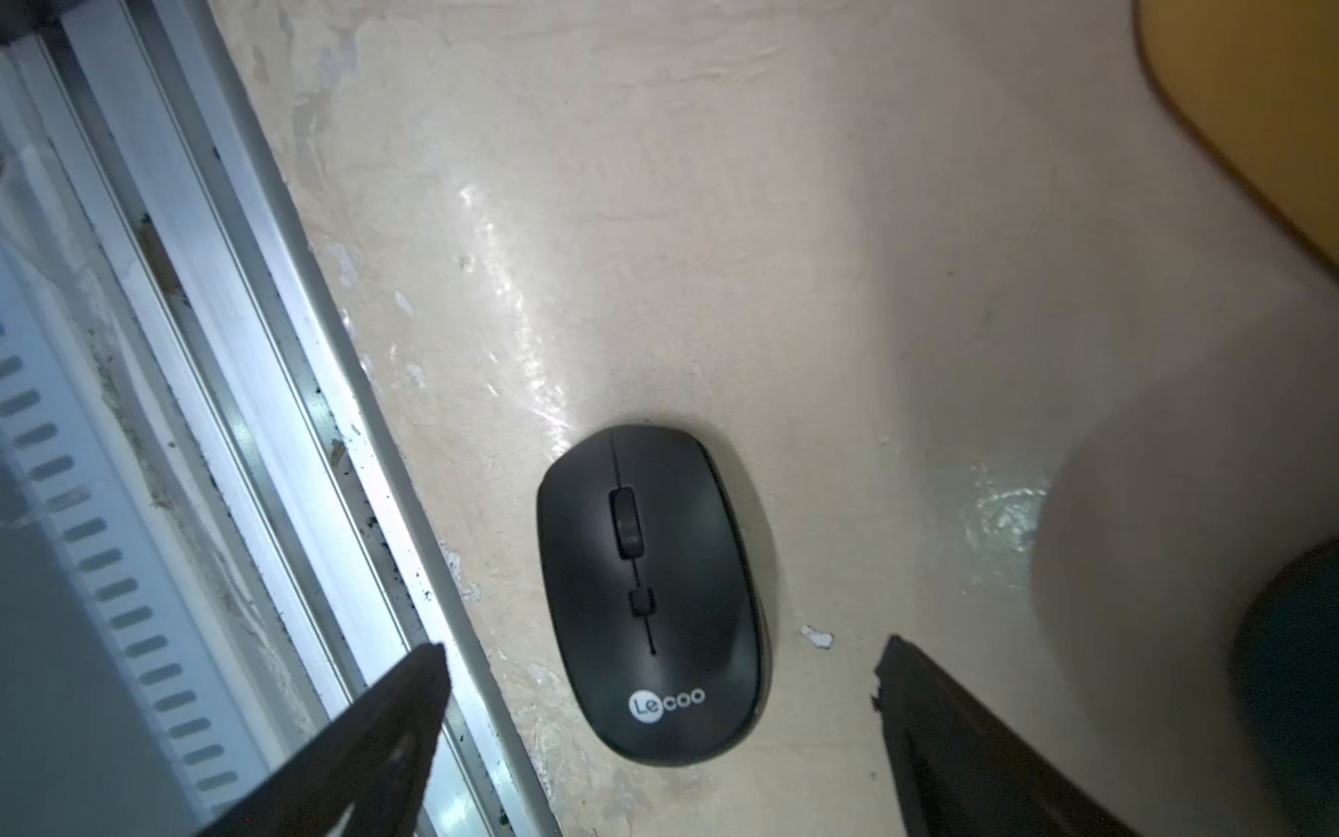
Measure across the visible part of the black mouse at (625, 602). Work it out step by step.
True size ≈ 5.7 cm
Edges: (553, 623), (748, 568)
Size in pixels = √((748 - 553)² + (623 - 568)²) = 203 px
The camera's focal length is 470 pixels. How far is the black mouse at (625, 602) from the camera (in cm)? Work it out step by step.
Depth = focal length × true size / size in pixels = 470 × 5.7 / 203 = 13.2 cm
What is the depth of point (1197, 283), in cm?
12.8
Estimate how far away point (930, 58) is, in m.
0.123
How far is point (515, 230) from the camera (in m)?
0.138
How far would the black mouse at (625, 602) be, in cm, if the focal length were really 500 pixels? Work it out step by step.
Depth = focal length × true size / size in pixels = 500 × 5.7 / 203 = 14.0 cm
